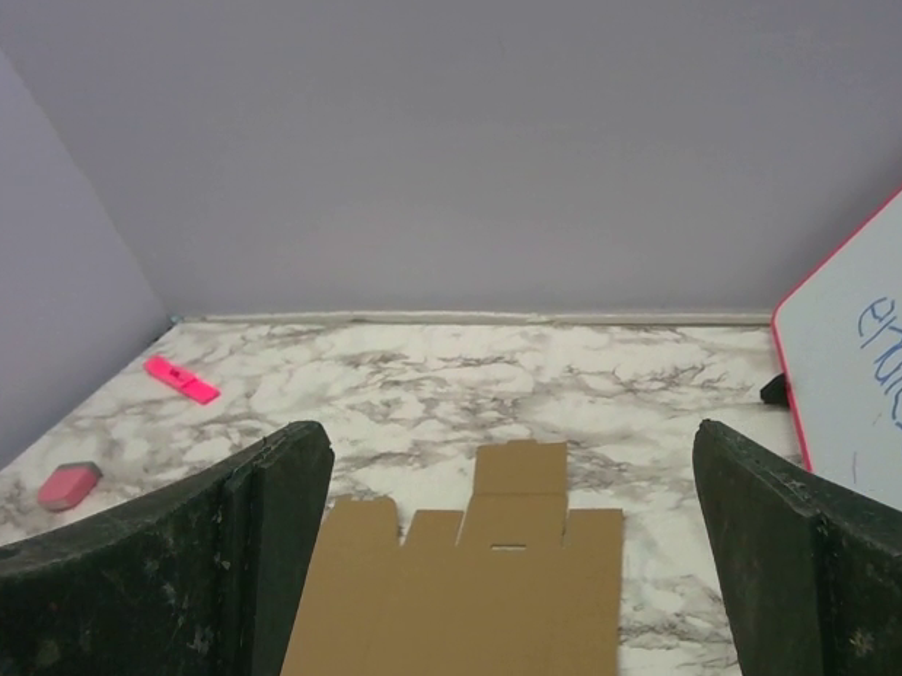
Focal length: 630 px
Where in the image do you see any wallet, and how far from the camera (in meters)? Can't see any wallet
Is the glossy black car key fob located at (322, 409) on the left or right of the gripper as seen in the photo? Not in this picture
What distance lies between the sheet located at (464, 598) and the tips of the gripper? 0.389 m
